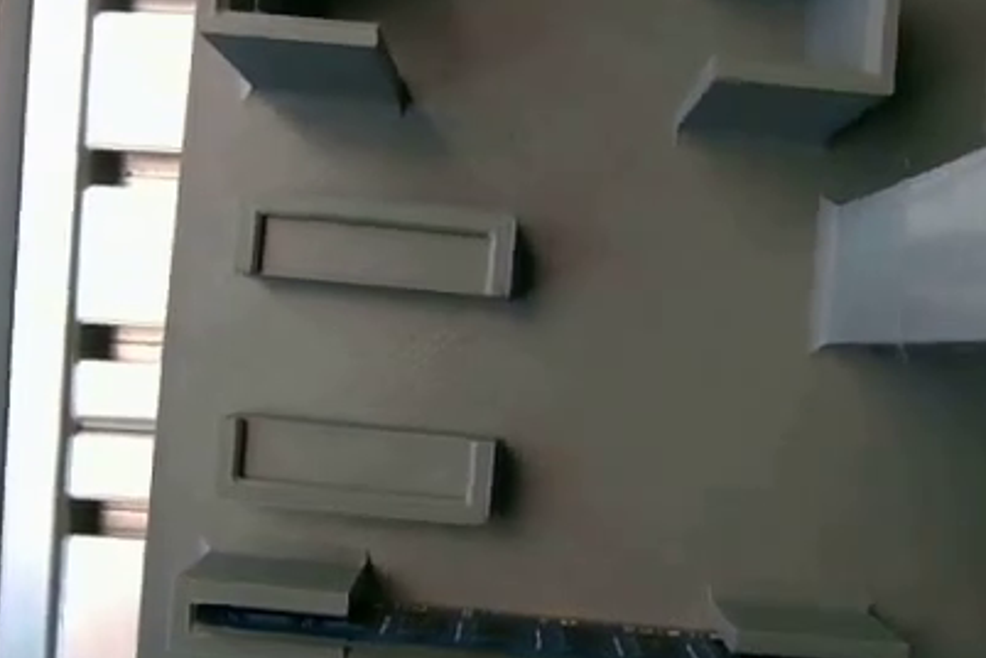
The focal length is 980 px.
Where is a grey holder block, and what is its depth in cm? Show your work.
Position in the image: (366, 244)
Edges: (243, 233), (512, 256)
Size in pixels = sqrt((512 - 243)^2 + (256 - 233)^2) = 270 px
True size ≈ 5.6 cm
Distance = focal length * true size / size in pixels = 980 * 5.6 / 270 = 20.3 cm
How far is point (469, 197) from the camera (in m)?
0.213
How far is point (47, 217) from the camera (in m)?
0.221
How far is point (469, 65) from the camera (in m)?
0.213
